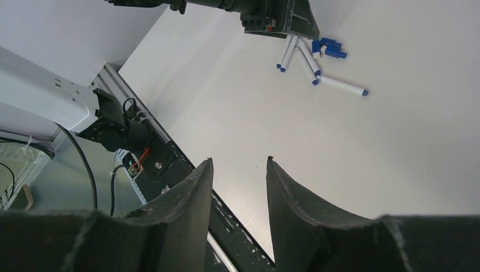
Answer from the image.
side offset the thin white stick-like pen at (279, 62): 6.8 cm to the right
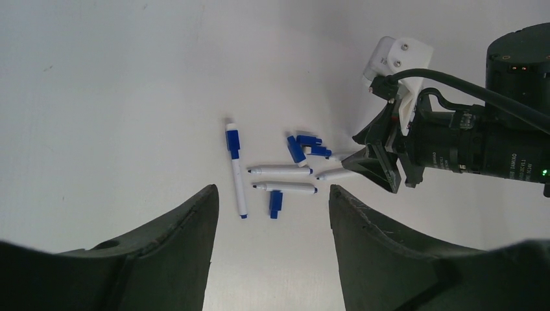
side offset the blue pen cap at (306, 140): 4.1 cm to the right
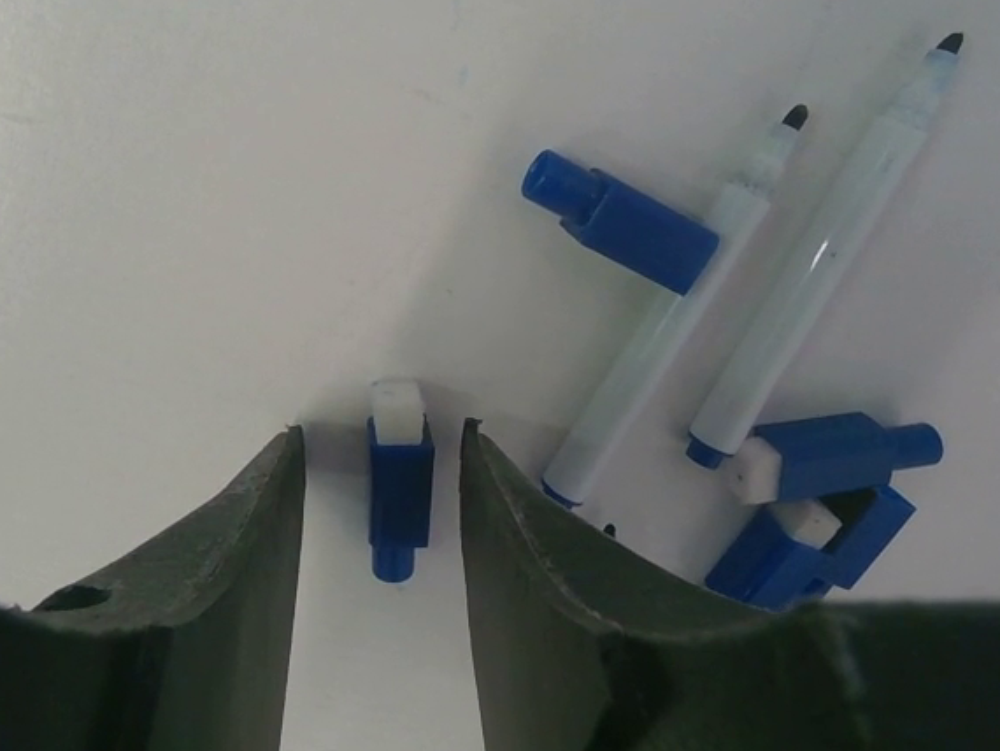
side offset the blue cap at (707, 457): 6.5 cm to the right
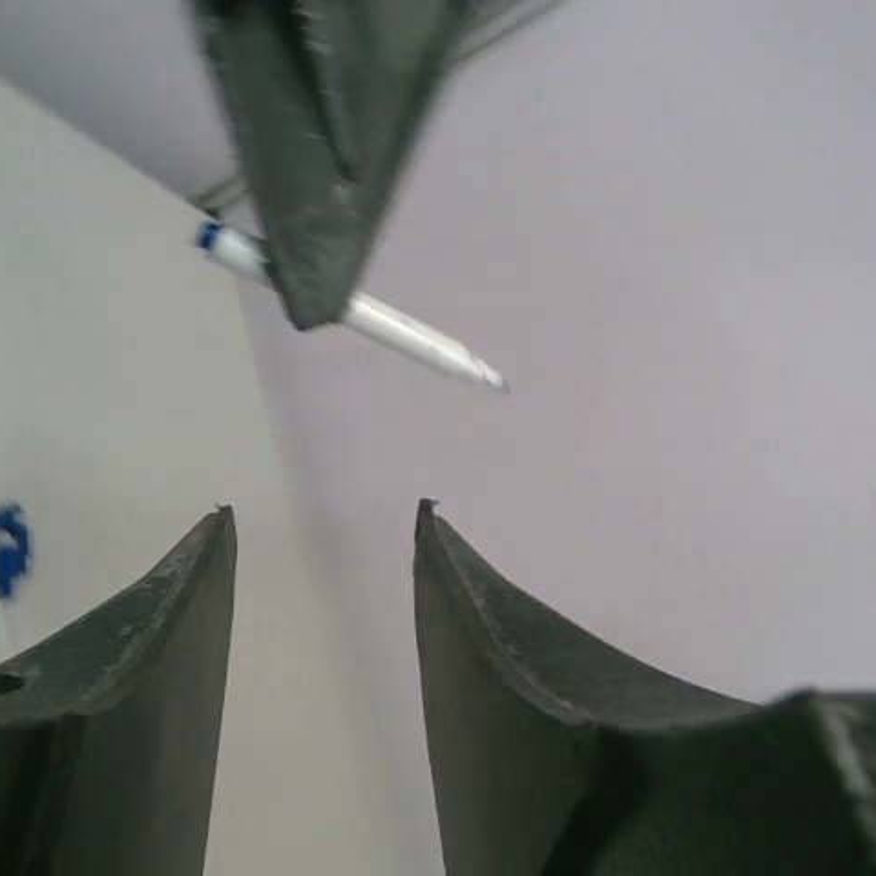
side offset the white pen at (232, 247): 2.2 cm to the left
